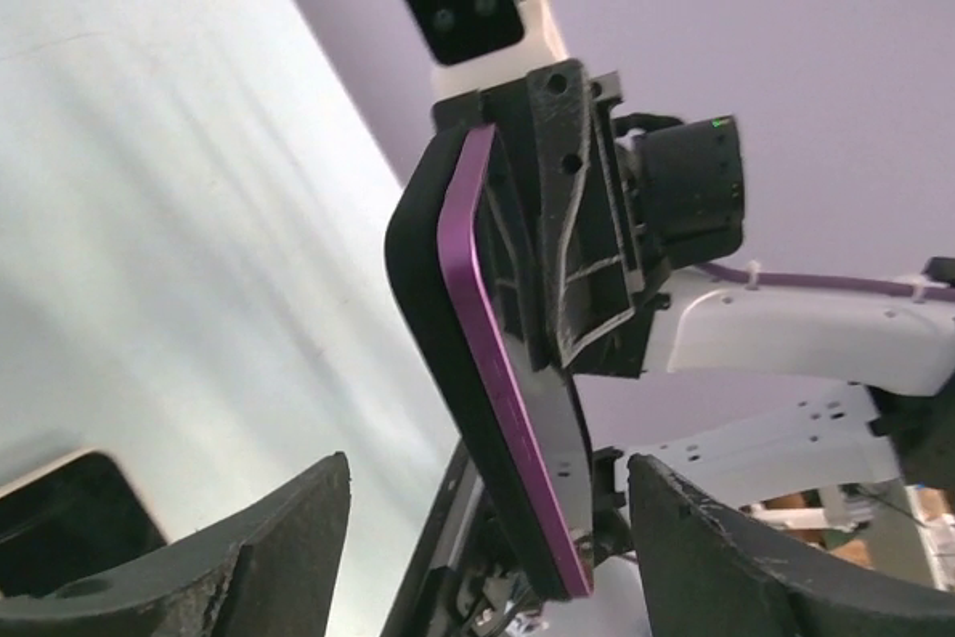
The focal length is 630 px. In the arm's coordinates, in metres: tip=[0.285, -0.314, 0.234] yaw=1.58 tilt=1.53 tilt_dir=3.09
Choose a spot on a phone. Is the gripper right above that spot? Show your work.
Phone: at (450, 241)
Where the gripper would land: (8, 612)
Offset right in the image ≈ -0.042 m, after correcting for the viewing angle (in raw pixels, the point is right of the landing spot)
Offset up in the image ≈ 0.026 m
Image right, in the arm's axes = (cos(yaw), sin(yaw)) = (cos(1.58), sin(1.58)) = (-0.009, 1.000)
Image up, in the arm's axes = (-sin(yaw), cos(yaw)) = (-1.000, -0.009)
Move = offset right × image right + offset up × image up = -0.042 × (-0.009, 1.000) + 0.026 × (-1.000, -0.009) = (-0.026, -0.042) m
New position = tip + move = (0.285, -0.314) + (-0.026, -0.042) = (0.259, -0.356) m
Length of the move = √((-0.026)² + (-0.042)²) = 0.049 m
Lined up (within 0.02 m)? 0.049 ≥ 0.02, so no
